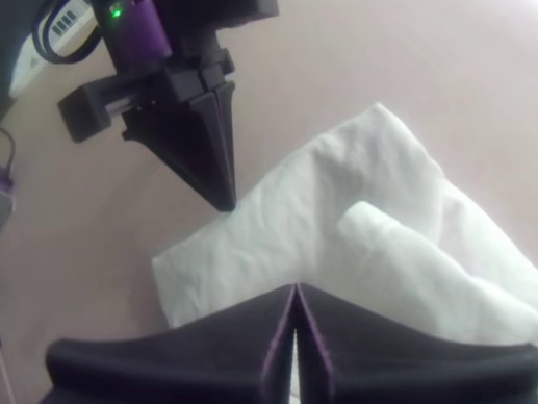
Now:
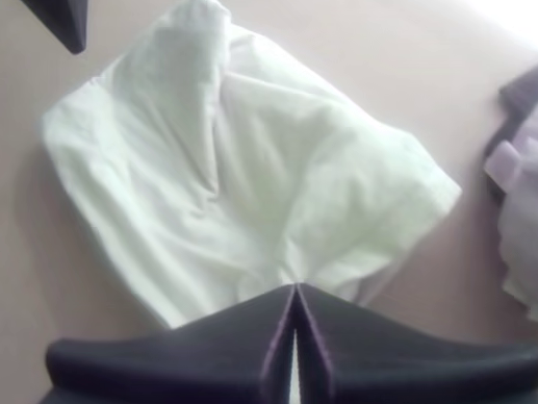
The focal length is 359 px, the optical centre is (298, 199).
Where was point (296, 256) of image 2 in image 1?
out of view
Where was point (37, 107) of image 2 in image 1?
[146, 234]
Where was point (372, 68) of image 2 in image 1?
out of view
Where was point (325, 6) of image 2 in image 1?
[533, 130]
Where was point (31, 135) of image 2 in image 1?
[142, 272]
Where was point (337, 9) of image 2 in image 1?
out of view
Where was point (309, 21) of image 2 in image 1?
[517, 156]
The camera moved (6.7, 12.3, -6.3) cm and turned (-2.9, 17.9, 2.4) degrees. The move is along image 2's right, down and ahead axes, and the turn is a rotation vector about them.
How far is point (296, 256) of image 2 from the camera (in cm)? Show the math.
In image 1: out of view, so can't triangulate
Depth by eye ≈ 19.2 cm
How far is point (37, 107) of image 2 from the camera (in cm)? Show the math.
In image 1: (146, 234)
Lens distortion: too large to triangulate
Depth by eye ≈ 30.2 cm
